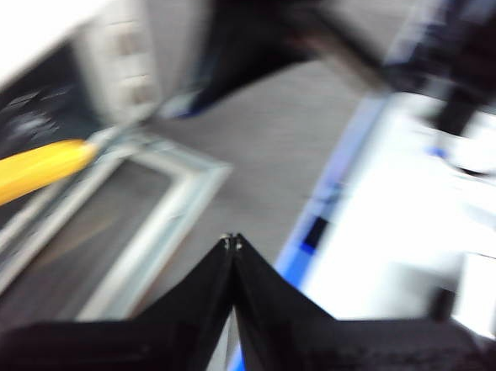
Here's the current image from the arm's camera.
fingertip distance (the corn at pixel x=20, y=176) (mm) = 343
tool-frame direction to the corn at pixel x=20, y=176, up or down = down
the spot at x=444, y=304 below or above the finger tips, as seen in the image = below
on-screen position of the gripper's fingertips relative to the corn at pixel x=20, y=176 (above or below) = below
